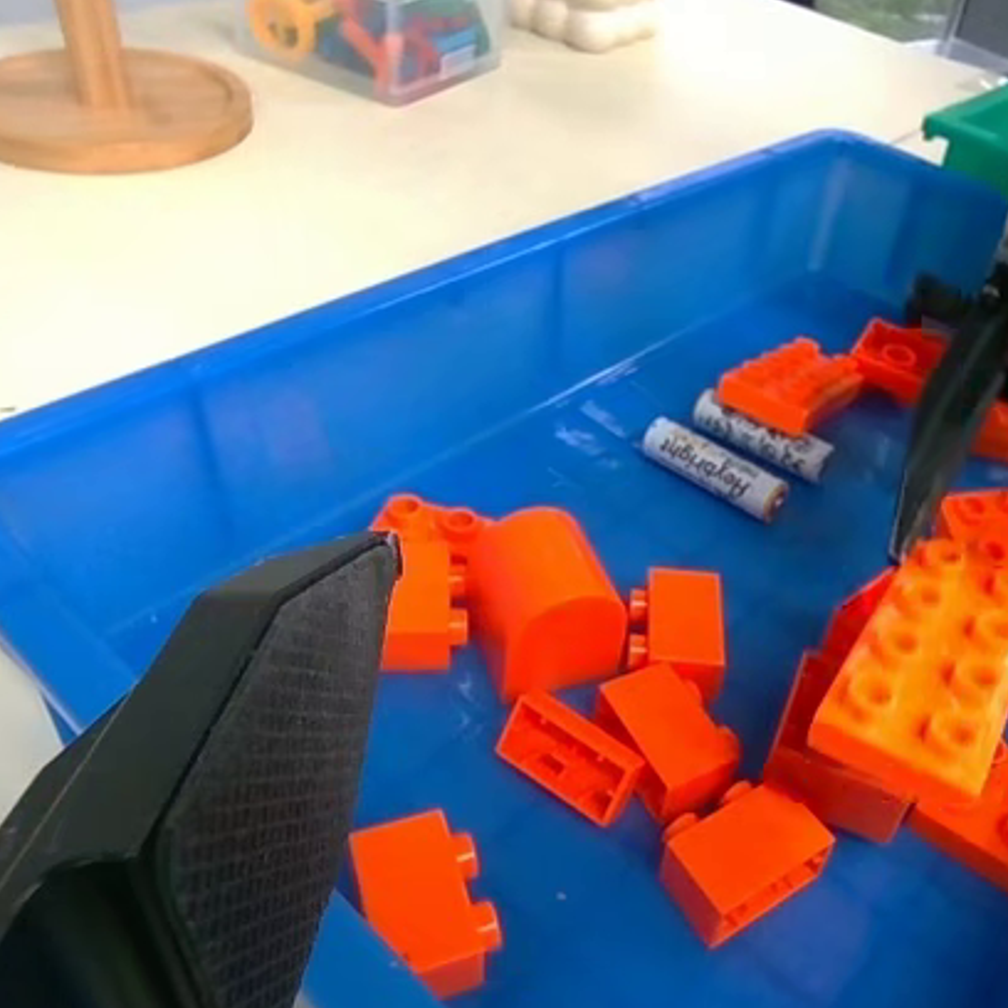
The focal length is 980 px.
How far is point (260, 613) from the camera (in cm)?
7.4
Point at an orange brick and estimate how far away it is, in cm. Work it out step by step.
Location: (735, 863)
Endpoints: (674, 898), (806, 810)
Span in the image = √((806 - 674)² + (898 - 810)²) = 159 px
Actual span ≈ 3.3 cm
Distance from the camera = focal length · actual span / span in the image = 980 · 3.3 / 159 = 20.3 cm
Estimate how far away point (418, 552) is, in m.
0.244
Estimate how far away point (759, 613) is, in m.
0.267
